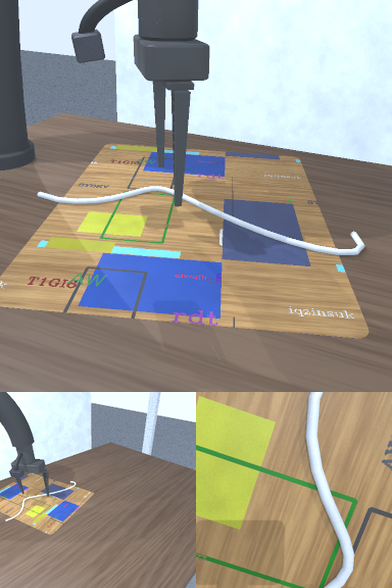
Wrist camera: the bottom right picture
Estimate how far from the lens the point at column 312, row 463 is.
15.6 cm
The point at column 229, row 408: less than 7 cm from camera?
nope
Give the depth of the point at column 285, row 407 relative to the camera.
15.4 cm
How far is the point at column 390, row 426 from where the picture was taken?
16.1 cm
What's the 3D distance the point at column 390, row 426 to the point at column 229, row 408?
8.8 cm
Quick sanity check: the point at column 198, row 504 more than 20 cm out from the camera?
nope
